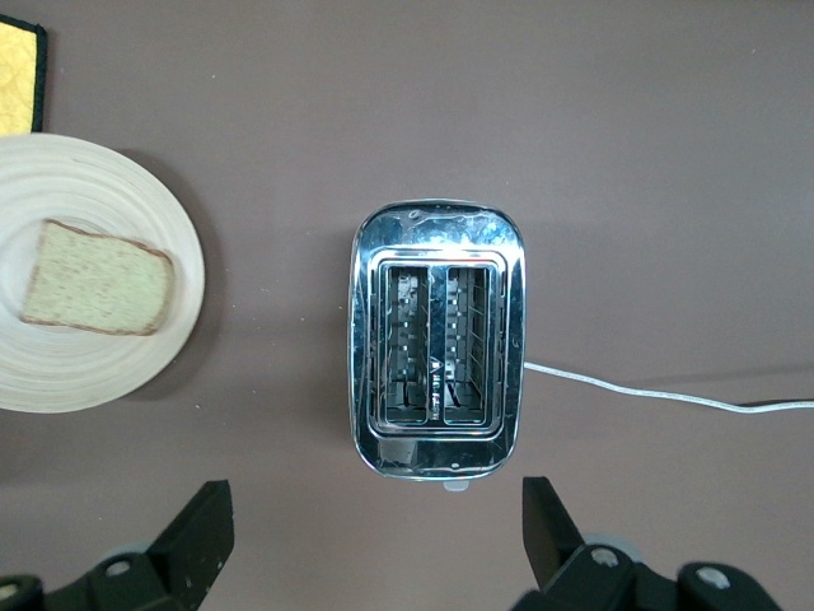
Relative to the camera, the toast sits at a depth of 585 mm.
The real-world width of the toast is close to 113 mm.
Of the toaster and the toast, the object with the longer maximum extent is the toaster.
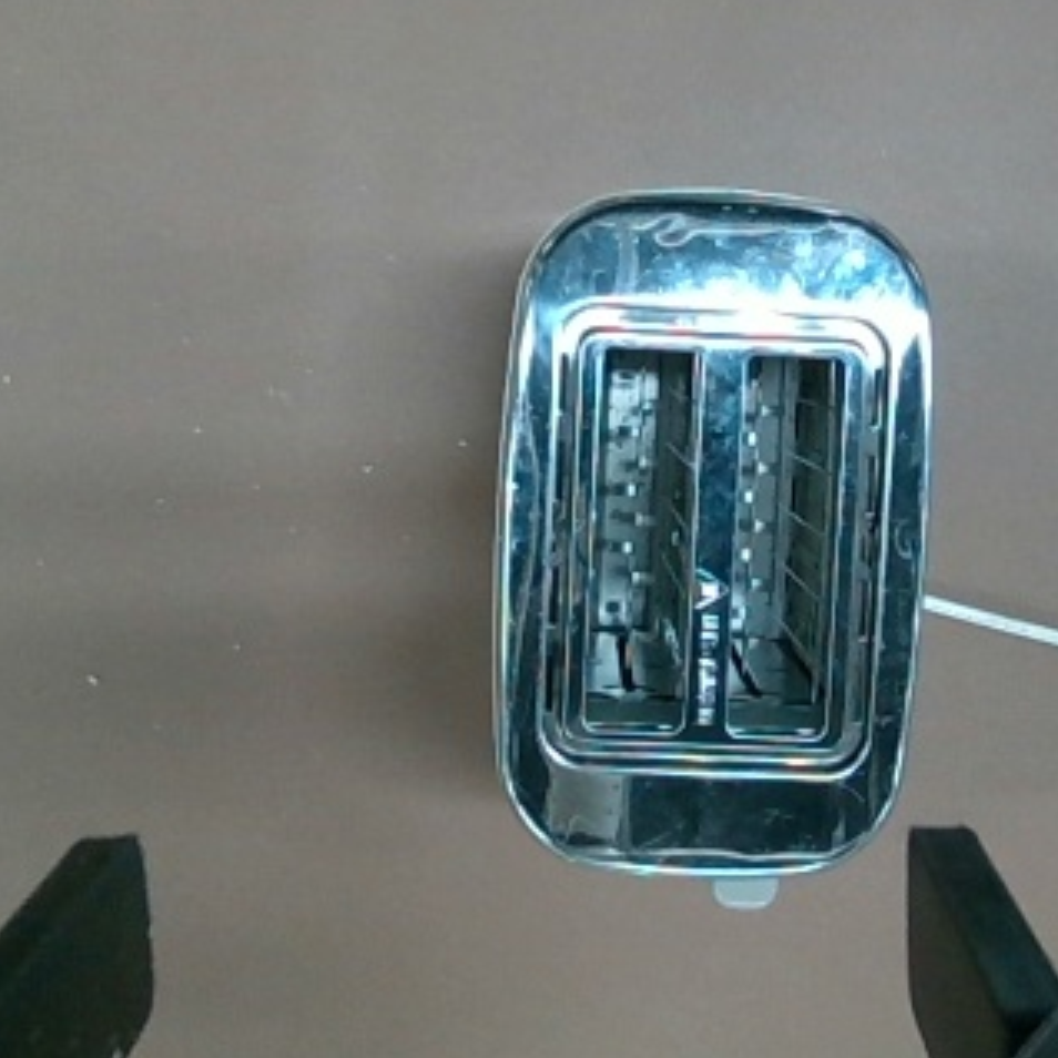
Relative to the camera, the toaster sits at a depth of 468 mm.
